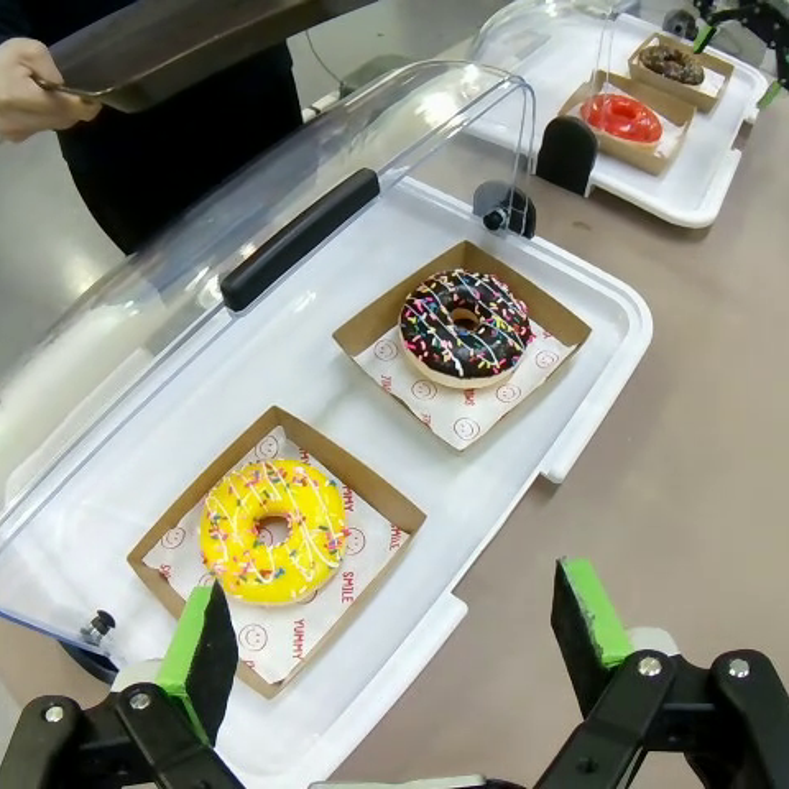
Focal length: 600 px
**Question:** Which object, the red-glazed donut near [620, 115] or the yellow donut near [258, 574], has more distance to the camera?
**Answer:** the red-glazed donut

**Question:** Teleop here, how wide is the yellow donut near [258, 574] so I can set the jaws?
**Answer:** approximately 9.0 cm

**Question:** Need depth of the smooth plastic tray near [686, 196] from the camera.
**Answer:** approximately 52.3 cm

